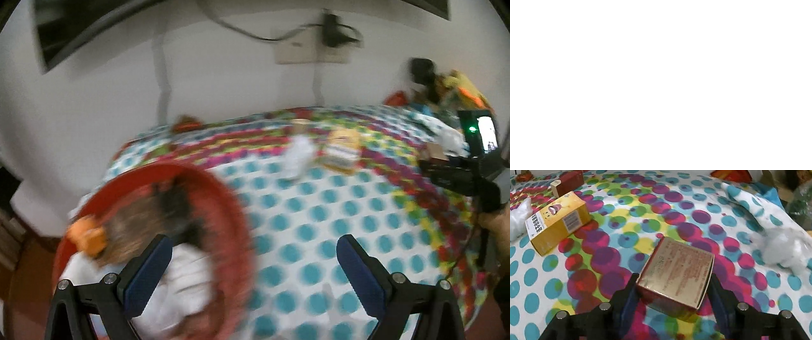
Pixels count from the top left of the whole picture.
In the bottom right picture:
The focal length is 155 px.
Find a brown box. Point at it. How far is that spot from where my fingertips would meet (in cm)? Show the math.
Where the fingertips would meet: pixel (674, 277), depth ≈ 12.9 cm
Brown box: pixel (676, 274), depth ≈ 9.5 cm
Ahead = object depth − fingertip depth = 9.5 − 12.9 = -3.4 cm
Right of the fingertips ≈ 0.1 cm
Down from the fingertips ≈ -1.1 cm
Distance = √(ahead² + right² + down²) = √((-3.4)² + 0.1² + (-1.1)²) = 3.6 cm
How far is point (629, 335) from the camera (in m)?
0.103
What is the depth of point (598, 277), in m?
0.135
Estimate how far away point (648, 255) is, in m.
0.160
